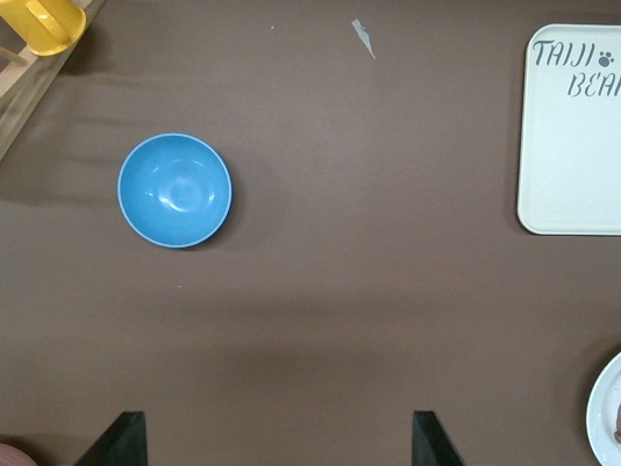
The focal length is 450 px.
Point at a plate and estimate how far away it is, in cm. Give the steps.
Position in the image: (599, 135)
Endpoints: (597, 233), (599, 25)
Apparent size = √((599 - 597)² + (233 - 25)²) = 208 px
Real size ≈ 26.5 cm
Distance = focal length × real size / apparent size = 450 × 26.5 / 208 = 57.3 cm
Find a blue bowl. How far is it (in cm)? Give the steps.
Position in the image: (175, 180)
Endpoints: (118, 190), (230, 190)
Apparent size = 230 - 118 = 112 px
Real size ≈ 13.2 cm
Distance = focal length × real size / apparent size = 450 × 13.2 / 112 = 53.0 cm
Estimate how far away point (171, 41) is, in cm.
56.1
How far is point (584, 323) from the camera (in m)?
0.61
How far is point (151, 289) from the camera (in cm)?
59.1
